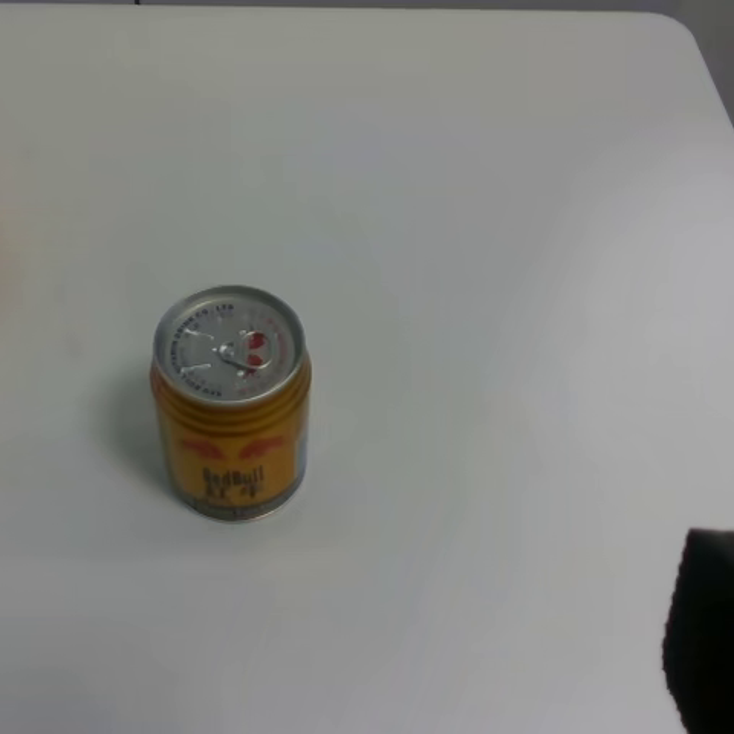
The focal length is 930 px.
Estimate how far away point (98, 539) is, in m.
0.402
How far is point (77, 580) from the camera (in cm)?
39.1
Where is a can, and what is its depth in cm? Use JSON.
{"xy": [231, 367], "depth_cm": 35.7}
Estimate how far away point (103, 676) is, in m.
0.365
